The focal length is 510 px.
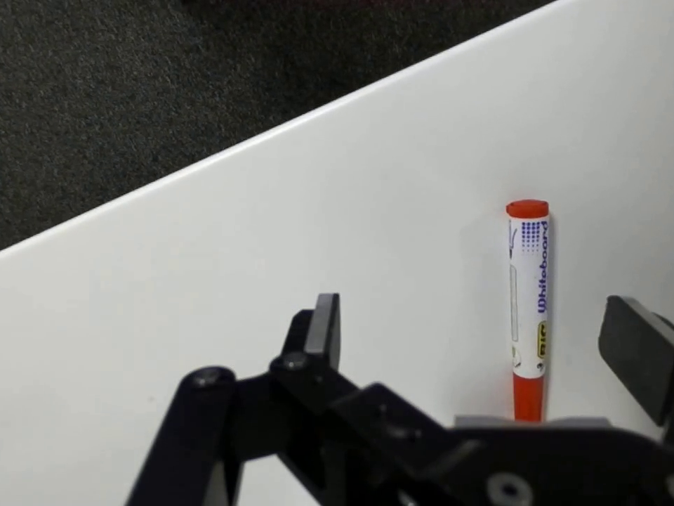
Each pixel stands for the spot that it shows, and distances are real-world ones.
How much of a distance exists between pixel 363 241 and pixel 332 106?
70mm

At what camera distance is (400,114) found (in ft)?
0.831

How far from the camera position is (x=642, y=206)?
0.856ft

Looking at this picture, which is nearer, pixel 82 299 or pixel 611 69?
pixel 611 69

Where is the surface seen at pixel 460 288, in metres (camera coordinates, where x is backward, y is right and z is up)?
(-0.277, 0.068, -0.019)

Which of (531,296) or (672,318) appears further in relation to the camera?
(672,318)

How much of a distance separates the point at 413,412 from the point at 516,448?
0.064 ft

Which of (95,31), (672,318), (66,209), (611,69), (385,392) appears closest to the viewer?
(385,392)

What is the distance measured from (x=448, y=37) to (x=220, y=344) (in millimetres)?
954

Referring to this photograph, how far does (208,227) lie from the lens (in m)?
0.274

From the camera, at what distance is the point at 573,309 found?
0.278 meters

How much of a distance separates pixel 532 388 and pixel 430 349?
0.060 m

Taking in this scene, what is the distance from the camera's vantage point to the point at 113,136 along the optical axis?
1.158 metres

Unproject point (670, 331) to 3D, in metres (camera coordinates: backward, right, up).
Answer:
(-0.129, 0.088, -0.021)

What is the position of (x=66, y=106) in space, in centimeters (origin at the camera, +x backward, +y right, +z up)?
(-115.1, -56.9, 31.0)

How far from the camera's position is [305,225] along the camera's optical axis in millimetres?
271

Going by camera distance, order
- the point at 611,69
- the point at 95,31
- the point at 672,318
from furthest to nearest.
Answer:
1. the point at 95,31
2. the point at 672,318
3. the point at 611,69

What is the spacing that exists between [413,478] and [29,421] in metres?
0.303

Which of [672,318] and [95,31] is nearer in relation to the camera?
[672,318]

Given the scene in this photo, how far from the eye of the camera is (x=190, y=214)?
0.895 feet

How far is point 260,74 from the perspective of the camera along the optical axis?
1.098 meters

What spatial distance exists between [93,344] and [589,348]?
0.278 meters

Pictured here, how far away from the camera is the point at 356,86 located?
1093mm
